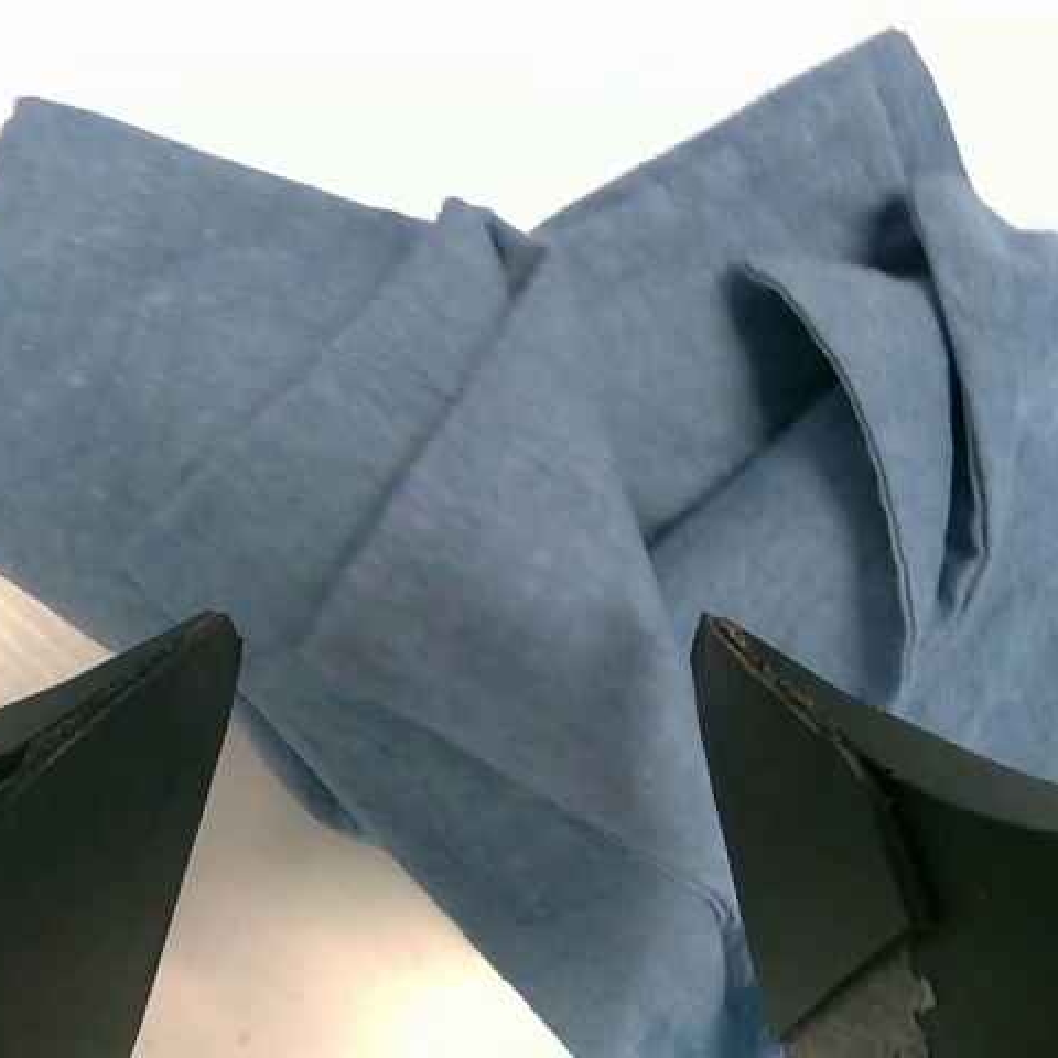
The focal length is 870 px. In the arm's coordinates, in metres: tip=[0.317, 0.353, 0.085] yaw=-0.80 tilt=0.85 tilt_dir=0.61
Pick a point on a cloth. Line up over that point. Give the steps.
Cloth: at (521, 444)
Where the gripper would land: (455, 629)
Error right in the image ≈ 0.012 m
Error up in the image ≈ 0.034 m
Image right, in the arm's axes = (cos(yaw), sin(yaw)) = (cos(-0.80), sin(-0.80)) = (0.697, -0.717)
Image up, in the arm's axes = (-sin(yaw), cos(yaw)) = (0.717, 0.697)
Move = error right × image right + error up × image up = 0.012 × (0.697, -0.717) + 0.034 × (0.717, 0.697) = (0.033, 0.015) m
New position = tip + move = (0.317, 0.353) + (0.033, 0.015) = (0.350, 0.368) m
Length of the move = √(0.033² + 0.015²) = 0.036 m
Lined up to begin with (within 0.02 m)? 0.036 ≥ 0.02, so no
